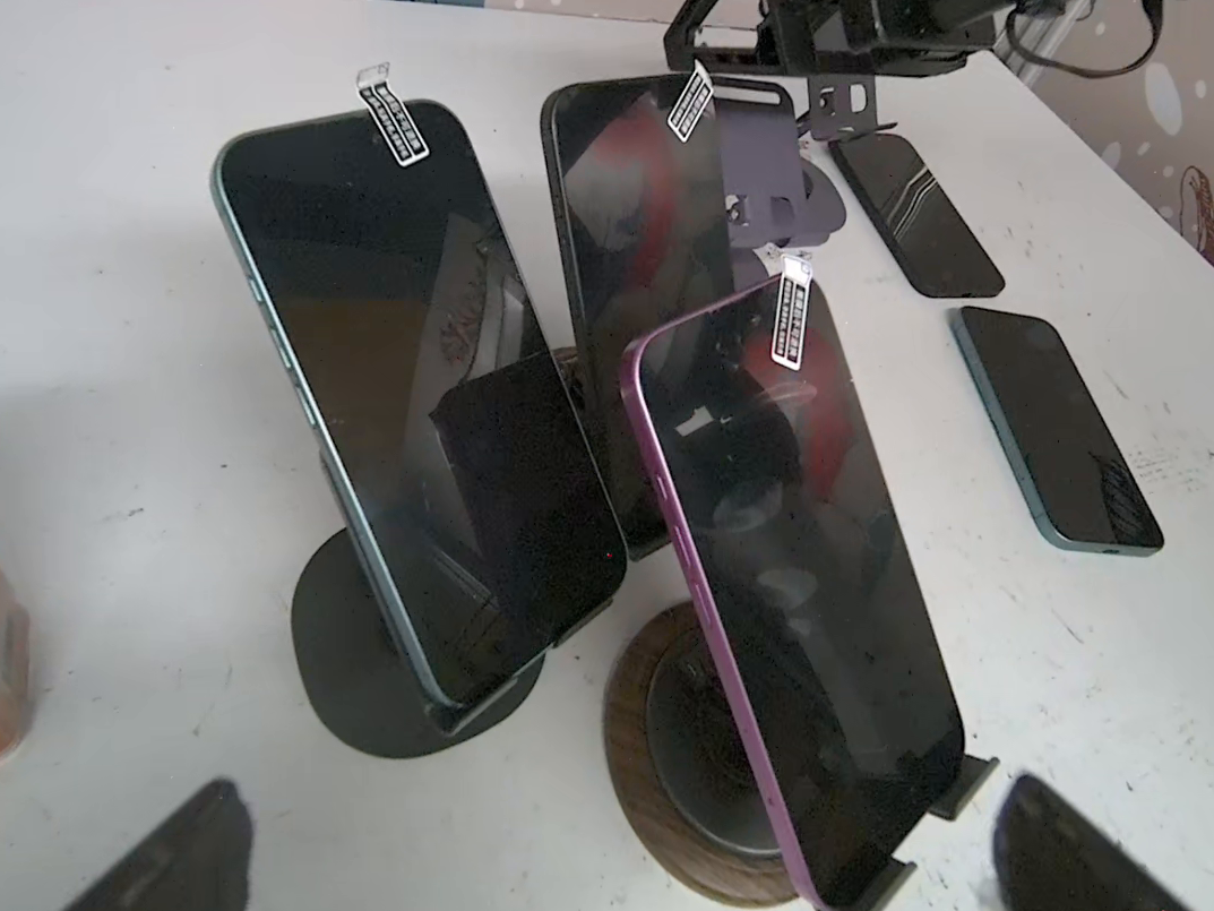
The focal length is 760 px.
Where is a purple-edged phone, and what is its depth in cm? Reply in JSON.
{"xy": [752, 436], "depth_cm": 19.5}
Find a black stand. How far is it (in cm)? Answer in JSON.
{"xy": [361, 686], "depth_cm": 24.5}
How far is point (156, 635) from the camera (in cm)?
23.8
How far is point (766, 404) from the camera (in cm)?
19.9
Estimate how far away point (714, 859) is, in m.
0.24
